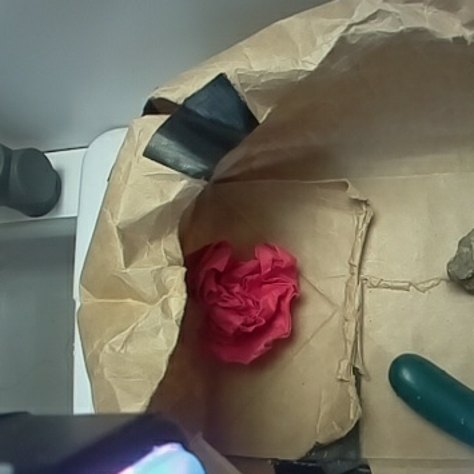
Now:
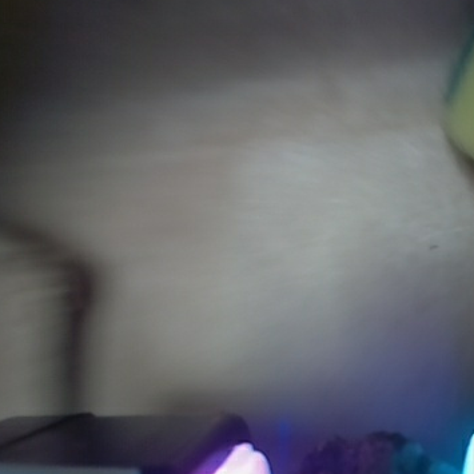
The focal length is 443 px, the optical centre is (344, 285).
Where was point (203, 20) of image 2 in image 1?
[414, 128]
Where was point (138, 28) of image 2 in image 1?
[391, 129]
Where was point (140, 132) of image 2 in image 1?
[383, 164]
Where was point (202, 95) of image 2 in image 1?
[408, 152]
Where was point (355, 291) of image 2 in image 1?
[462, 224]
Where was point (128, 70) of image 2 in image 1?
[383, 142]
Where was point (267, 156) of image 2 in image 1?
[430, 175]
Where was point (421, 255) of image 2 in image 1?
out of view
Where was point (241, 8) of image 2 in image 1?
[427, 124]
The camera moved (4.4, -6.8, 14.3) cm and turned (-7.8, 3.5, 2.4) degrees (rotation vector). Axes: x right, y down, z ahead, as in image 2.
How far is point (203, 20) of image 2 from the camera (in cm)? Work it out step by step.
In image 1: (414, 128)
Lens distortion: too large to triangulate
Depth: about 7.6 cm
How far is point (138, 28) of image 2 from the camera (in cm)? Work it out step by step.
In image 1: (391, 129)
Lens distortion: too large to triangulate
Depth: about 7.7 cm
